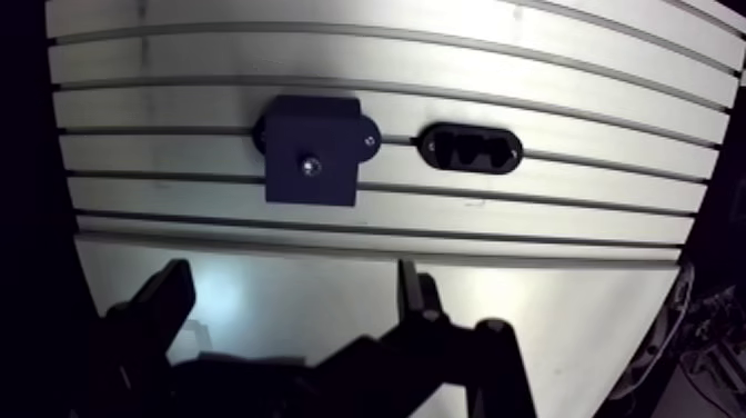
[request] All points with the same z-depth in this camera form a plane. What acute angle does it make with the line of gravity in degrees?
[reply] 64
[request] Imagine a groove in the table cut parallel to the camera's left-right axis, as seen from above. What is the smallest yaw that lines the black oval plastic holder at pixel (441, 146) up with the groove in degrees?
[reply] 4
